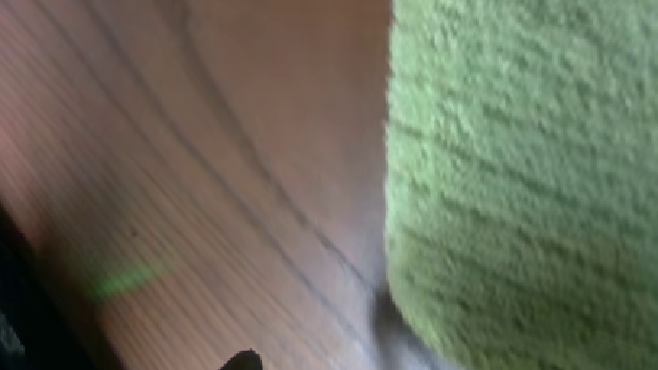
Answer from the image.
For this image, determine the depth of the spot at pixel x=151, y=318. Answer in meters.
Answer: 0.174 meters
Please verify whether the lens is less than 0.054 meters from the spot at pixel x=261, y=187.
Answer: no
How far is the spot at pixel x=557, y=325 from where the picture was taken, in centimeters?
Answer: 8.2 centimeters
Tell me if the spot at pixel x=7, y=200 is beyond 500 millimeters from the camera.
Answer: no
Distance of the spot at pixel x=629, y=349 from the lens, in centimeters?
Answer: 7.5 centimeters
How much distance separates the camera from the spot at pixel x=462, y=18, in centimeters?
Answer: 8.9 centimeters
